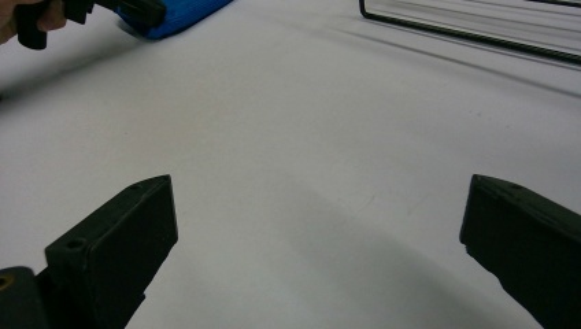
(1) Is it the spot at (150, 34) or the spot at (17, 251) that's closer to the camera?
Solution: the spot at (17, 251)
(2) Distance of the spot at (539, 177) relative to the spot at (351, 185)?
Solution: ~8.7 cm
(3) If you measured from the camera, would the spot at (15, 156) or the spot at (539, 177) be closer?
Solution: the spot at (539, 177)
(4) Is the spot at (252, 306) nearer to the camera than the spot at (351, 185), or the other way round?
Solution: the spot at (252, 306)
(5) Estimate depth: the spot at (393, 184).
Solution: ~15.5 cm
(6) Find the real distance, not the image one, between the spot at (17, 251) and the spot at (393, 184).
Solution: ~23.5 cm
